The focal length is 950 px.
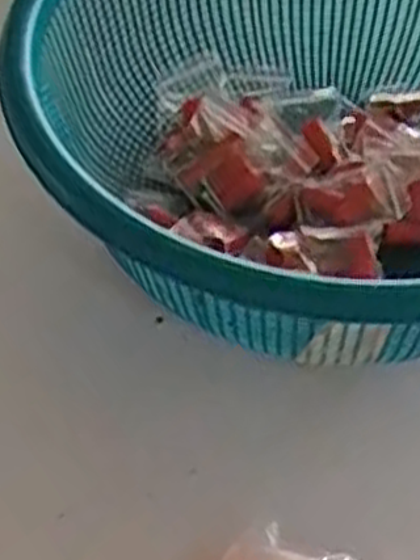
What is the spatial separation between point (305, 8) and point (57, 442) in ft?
0.895

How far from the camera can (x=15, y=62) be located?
405 millimetres

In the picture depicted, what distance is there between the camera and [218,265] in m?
0.323

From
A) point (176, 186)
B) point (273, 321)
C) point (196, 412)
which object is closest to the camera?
point (273, 321)

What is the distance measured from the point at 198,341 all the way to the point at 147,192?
86 mm

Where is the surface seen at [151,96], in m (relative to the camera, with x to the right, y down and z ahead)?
(-0.031, -0.099, 0.523)

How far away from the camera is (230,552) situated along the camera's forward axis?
1.205ft

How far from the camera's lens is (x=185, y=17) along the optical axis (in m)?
0.513

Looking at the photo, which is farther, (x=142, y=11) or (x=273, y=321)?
(x=142, y=11)

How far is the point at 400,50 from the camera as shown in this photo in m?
0.536

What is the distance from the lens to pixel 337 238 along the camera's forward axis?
1.490 feet

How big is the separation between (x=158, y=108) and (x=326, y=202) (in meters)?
0.121

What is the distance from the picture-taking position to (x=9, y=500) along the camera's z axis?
0.397m

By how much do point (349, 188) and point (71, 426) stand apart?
0.176 meters

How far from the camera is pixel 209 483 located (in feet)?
1.415

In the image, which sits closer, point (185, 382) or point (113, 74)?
point (185, 382)

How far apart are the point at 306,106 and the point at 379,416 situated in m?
0.169

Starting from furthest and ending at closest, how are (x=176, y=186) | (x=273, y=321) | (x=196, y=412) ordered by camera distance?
(x=176, y=186)
(x=196, y=412)
(x=273, y=321)

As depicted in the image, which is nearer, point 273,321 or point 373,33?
point 273,321

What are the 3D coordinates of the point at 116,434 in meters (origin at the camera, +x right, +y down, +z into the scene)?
(-0.044, 0.073, 0.444)

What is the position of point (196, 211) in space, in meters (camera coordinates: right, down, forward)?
(-0.007, -0.034, 0.477)

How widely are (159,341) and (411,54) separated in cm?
22.3

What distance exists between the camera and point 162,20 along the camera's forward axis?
0.508m
